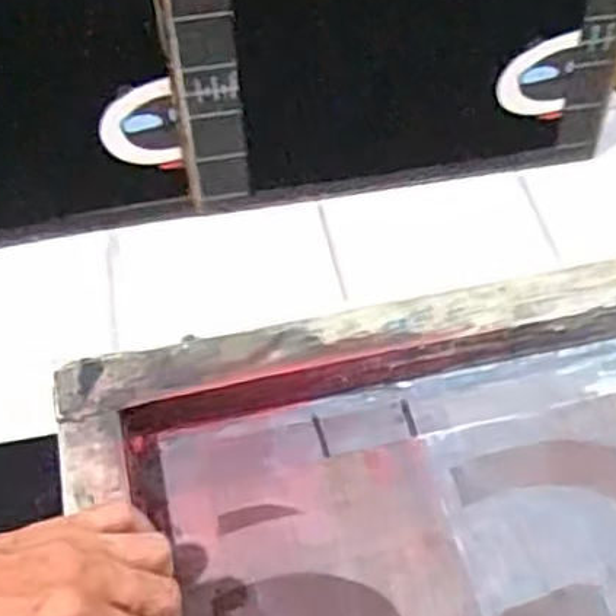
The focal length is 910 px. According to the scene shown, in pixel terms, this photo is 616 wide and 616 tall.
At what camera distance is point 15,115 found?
1553 millimetres

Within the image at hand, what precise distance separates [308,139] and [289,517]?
3.909ft

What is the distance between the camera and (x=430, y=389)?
0.626 meters

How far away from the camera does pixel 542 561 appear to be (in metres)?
0.566

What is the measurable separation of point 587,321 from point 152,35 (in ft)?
3.440

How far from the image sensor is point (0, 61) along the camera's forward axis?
1465 millimetres

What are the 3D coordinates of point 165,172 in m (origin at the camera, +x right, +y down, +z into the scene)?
(-0.266, -0.255, 1.673)

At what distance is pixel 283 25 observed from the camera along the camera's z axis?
1464 mm

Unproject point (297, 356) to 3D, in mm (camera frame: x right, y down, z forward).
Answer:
(-7, 29, 594)

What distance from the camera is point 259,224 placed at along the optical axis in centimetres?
180.1

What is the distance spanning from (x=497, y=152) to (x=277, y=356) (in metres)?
1.304

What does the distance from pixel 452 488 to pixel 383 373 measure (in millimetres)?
83

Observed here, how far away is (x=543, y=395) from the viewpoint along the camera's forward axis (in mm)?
624

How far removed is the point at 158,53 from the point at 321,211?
491mm

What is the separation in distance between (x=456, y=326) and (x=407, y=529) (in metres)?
0.132

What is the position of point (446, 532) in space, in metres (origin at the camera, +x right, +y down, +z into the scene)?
(0.083, 0.132, 0.573)

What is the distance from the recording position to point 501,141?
5.828 feet

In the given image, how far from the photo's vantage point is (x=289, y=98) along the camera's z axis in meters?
1.590
